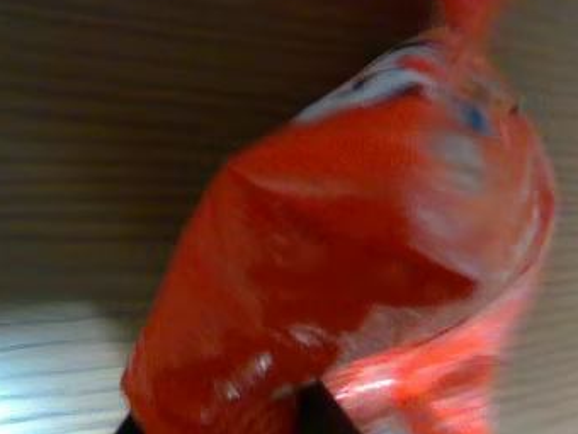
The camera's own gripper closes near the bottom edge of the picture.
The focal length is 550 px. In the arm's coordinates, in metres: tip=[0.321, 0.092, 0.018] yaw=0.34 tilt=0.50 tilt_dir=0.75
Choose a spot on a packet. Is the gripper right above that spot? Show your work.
Packet: pixel (351, 281)
Spot straight below the gripper: (221, 425)
Gap right in the picture ~ 0.022 m
Gap up in the picture ~ 0.024 m
Picture right, in the arm's axes = (cos(yaw), sin(yaw)) = (cos(0.34), sin(0.34)) = (0.943, 0.333)
Picture up, in the arm's axes = (-sin(yaw), cos(yaw)) = (-0.333, 0.943)
Move = gap right * picture right + gap up * picture up = 0.022 * (0.943, 0.333) + 0.024 * (-0.333, 0.943) = (0.013, 0.030) m
New position = tip + move = (0.321, 0.092) + (0.013, 0.030) = (0.334, 0.122) m
Length of the move = sqrt(0.013**2 + 0.030**2) = 0.033 m
Lined up (within 0.02 m)? 0.033 >= 0.02, so no
